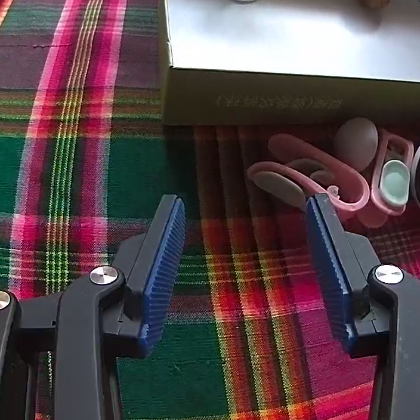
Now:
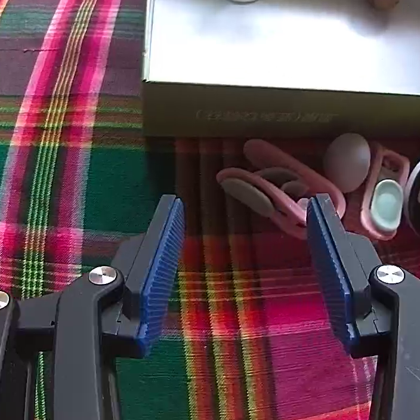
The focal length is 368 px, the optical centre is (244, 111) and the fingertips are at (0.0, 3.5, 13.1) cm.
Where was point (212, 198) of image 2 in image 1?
[233, 183]
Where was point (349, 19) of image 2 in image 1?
[343, 19]
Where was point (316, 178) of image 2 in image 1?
[331, 159]
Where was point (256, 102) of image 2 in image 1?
[273, 89]
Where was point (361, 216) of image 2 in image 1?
[371, 194]
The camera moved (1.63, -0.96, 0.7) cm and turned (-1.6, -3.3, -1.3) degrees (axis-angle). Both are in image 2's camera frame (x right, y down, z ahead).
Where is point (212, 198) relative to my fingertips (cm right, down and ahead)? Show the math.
In image 1: (233, 183)
Lens distortion: small
Corrected for the turn = (233, 183) rotated by (1.6, 3.3, 1.3) degrees = (253, 172)
Parallax in x = 253 - 212 = 41 px
Pixels from centre = 253 - 244 = 9 px
Depth = (focal length * move right - pixels from centre * move ahead) / parallax = (368 * 1.63 - 9 * 0.7) / 41 = (599.84 - 6.3) / 41 = 593.54 / 41 = 14.5 cm
Right of the camera = (x - centre x) * depth / focal length = (212 - 244) * 14.5 / 368 = -1.3 cm
Down from the camera = (y - centre y) * depth / focal length = (198 - 111) * 14.5 / 368 = 3.4 cm
From the fingertips = (right, down, depth) - fingertips = (-1.3, 3.4, 14.5) - (0.0, 3.5, 13.1) = (-1.3, -0.1, 1.4) cm
Would the fingertips close on that exact spot? maybe
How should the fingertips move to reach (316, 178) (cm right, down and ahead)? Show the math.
In image 1: (331, 159)
Lens distortion: small
Corrected for the turn = (331, 159) rotated by (1.6, 3.3, 1.3) degrees = (352, 151)
Parallax in x = 352 - 316 = 36 px
Pixels from centre = 352 - 244 = 108 px
Depth = (focal length * move right - pixels from centre * move ahead) / parallax = (368 * 1.63 - 108 * 0.7) / 36 = (599.84 - 75.6) / 36 = 524.24 / 36 = 14.6 cm
Right of the camera = (x - centre x) * depth / focal length = (316 - 244) * 14.6 / 368 = 2.9 cm
Down from the camera = (y - centre y) * depth / focal length = (178 - 111) * 14.6 / 368 = 2.7 cm
From the fingertips = (right, down, depth) - fingertips = (2.9, 2.7, 14.6) - (0.0, 3.5, 13.1) = (2.9, -0.8, 1.5) cm
Would the fingertips close on that exact spot? no
